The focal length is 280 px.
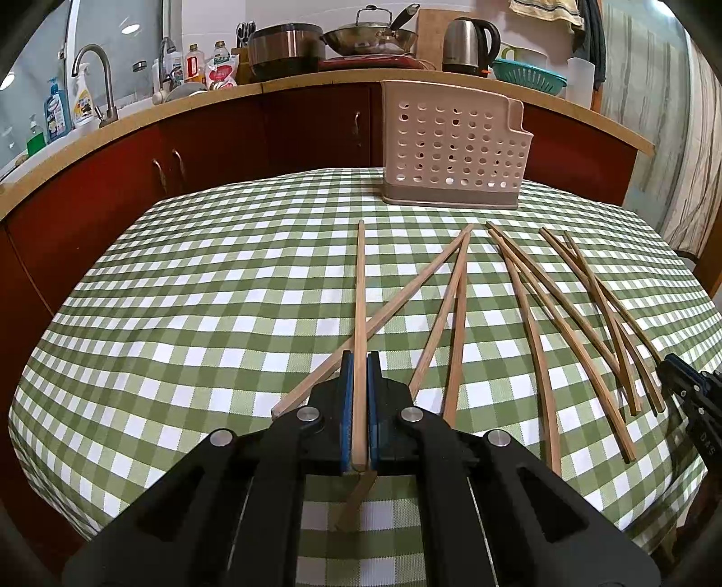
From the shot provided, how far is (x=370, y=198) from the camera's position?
331 millimetres

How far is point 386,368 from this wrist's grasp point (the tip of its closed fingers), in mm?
30

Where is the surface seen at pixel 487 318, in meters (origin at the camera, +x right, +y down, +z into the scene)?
(0.089, 0.019, 0.181)

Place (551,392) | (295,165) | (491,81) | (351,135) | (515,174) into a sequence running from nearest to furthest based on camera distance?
1. (551,392)
2. (515,174)
3. (491,81)
4. (351,135)
5. (295,165)

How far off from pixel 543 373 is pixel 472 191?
23.8cm

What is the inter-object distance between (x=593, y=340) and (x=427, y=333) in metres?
0.14

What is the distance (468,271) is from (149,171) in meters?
0.64

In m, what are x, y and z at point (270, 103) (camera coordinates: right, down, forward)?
(-0.281, -0.585, 0.688)

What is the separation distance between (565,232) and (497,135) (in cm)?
14.8

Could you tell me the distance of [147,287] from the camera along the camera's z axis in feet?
0.70

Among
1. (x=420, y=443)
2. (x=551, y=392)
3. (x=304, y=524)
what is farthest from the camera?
(x=551, y=392)

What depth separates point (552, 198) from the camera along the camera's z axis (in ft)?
1.19

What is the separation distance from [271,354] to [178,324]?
0.280 feet

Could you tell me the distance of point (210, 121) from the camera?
0.55 meters

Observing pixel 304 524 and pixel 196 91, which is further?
pixel 196 91

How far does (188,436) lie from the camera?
4.61 inches

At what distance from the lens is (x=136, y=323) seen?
0.18 m

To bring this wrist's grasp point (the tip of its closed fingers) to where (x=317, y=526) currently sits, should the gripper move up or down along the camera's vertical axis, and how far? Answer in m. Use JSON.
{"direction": "down", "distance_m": 0.069}

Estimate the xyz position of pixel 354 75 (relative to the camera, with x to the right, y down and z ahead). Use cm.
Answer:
(-1.6, -55.5, 55.7)

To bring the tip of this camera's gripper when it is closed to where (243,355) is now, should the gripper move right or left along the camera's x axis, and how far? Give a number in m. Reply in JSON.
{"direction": "left", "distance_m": 0.073}

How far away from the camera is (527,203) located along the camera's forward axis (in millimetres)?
338

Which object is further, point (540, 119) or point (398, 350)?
point (540, 119)

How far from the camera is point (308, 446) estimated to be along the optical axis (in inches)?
2.52

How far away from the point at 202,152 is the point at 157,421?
686mm

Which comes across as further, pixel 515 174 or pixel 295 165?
pixel 295 165

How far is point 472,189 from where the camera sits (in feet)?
0.98

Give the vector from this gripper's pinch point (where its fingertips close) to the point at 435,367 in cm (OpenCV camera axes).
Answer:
(4.3, 0.9, 2.3)
